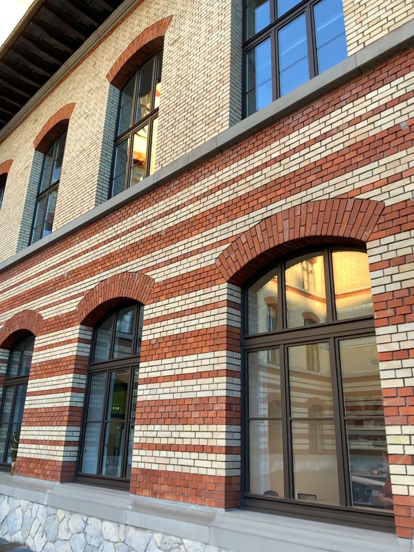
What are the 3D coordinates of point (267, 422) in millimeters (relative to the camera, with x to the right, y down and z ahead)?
(625, 1557, 4668)

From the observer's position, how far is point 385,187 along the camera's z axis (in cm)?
410

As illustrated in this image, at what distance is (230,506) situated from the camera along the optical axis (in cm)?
443

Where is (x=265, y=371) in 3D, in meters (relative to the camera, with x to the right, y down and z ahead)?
(0.63, 1.07, 4.86)

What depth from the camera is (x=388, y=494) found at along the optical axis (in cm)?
346

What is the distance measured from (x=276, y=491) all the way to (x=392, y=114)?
372cm

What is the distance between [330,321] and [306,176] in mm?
1537

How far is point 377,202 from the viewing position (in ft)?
13.5

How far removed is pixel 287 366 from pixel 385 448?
1.38 metres

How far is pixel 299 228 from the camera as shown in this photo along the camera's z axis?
4.72 metres

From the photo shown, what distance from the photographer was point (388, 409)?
11.7ft

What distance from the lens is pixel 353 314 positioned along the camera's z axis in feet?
14.0

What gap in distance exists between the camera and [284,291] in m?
4.92

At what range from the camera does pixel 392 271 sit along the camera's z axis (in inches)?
150

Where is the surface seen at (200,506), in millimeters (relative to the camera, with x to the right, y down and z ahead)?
(-56, 2347, 4535)
